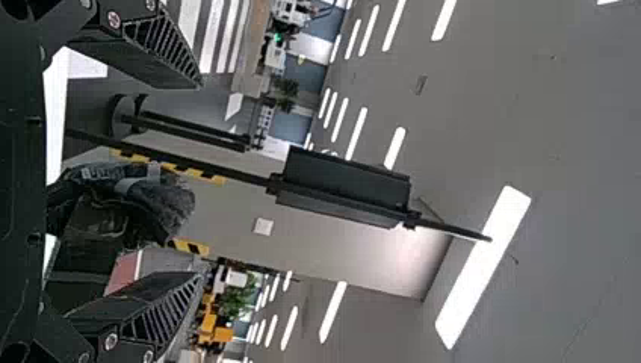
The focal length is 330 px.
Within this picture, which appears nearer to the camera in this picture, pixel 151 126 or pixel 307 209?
pixel 307 209

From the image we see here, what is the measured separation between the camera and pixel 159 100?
2864mm

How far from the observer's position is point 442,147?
3.270 m

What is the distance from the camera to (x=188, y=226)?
7.985 feet

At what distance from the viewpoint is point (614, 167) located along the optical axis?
5.271ft

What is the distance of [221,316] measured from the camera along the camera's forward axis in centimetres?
927.4

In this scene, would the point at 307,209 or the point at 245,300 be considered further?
the point at 245,300

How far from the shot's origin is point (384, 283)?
275.5cm

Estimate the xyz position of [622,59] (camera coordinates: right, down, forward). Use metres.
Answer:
(1.590, -0.636, 1.718)

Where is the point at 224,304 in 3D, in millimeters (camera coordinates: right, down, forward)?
(-2750, 3556, 9262)

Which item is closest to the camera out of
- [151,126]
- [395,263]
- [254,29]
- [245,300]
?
[151,126]

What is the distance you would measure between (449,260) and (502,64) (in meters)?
1.681

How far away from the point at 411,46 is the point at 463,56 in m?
1.722

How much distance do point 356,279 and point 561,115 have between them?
72.74 inches

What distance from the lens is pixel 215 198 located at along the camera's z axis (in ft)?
7.856

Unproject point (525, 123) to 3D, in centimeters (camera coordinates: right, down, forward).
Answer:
(142.4, -39.6, 226.8)

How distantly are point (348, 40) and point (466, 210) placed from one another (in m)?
8.723

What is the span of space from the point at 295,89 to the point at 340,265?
813.1 centimetres

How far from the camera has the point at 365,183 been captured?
1.786m

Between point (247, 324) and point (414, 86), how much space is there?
8850 millimetres

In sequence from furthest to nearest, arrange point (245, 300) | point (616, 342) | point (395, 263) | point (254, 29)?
1. point (245, 300)
2. point (254, 29)
3. point (395, 263)
4. point (616, 342)

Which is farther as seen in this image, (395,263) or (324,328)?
(324,328)

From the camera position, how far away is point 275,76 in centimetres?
981.3
